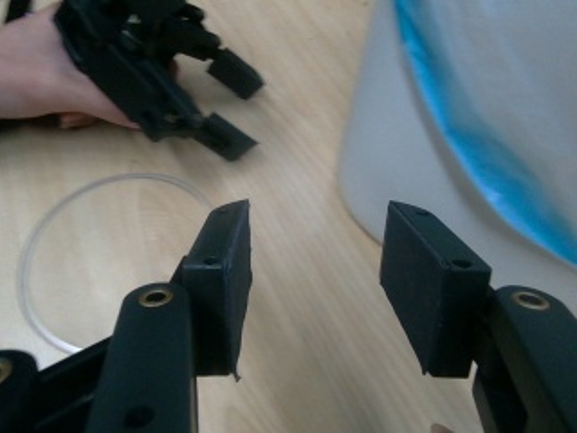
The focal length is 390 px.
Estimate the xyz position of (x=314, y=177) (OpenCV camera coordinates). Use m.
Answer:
(0.018, -0.027, 0.279)

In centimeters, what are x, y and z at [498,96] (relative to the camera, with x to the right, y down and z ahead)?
(6.4, -3.7, 12.1)

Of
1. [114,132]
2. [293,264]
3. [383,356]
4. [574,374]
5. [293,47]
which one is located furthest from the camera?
[293,47]

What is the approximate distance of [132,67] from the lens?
0.217m

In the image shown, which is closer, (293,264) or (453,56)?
(453,56)

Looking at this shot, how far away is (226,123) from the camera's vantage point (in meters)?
0.255

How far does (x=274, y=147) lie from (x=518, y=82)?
7.74 inches

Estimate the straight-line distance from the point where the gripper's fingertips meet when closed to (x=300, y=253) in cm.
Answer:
13.4

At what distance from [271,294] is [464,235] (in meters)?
0.109

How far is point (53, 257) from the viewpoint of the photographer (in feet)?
0.764

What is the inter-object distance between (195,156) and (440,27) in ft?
0.646

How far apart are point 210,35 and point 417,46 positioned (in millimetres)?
186

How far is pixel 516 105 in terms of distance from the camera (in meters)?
0.119

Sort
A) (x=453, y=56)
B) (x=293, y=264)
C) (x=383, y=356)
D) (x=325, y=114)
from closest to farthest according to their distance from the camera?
(x=453, y=56)
(x=383, y=356)
(x=293, y=264)
(x=325, y=114)

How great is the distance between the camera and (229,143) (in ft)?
0.857

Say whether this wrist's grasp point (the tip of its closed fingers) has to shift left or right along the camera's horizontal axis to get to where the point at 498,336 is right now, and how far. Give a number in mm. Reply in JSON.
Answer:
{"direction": "right", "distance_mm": 30}

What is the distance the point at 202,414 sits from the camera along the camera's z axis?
19.3cm

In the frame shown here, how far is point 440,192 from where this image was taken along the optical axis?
0.178m

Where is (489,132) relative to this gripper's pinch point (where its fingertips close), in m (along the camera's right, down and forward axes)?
(0.063, -0.035, 0.023)

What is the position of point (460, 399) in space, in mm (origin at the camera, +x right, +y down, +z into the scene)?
(90, 95, 205)

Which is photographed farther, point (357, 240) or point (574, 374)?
point (357, 240)

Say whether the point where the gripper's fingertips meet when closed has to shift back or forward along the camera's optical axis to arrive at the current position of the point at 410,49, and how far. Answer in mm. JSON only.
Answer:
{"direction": "forward", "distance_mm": 30}

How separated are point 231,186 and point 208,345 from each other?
200 millimetres

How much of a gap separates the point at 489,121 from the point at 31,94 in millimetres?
261

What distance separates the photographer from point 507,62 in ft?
0.364

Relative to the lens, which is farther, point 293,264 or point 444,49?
point 293,264

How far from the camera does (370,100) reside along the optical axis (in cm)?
18.7
